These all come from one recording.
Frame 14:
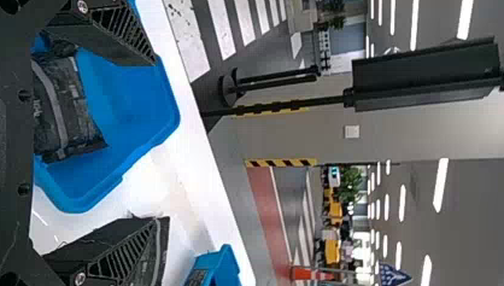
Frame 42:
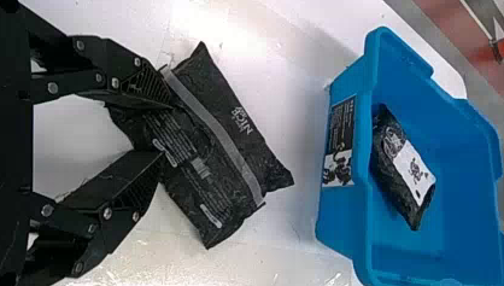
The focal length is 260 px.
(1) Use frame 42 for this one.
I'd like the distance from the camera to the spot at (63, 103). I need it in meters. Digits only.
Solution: 0.17
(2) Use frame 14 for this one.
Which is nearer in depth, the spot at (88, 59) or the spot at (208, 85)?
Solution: spot at (88, 59)
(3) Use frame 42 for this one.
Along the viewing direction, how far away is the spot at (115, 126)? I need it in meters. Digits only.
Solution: 0.19
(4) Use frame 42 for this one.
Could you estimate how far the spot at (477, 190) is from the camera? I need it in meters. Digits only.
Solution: 0.38
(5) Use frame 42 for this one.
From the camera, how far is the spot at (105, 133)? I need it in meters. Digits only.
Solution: 0.18
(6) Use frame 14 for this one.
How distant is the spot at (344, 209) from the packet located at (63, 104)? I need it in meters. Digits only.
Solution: 10.53
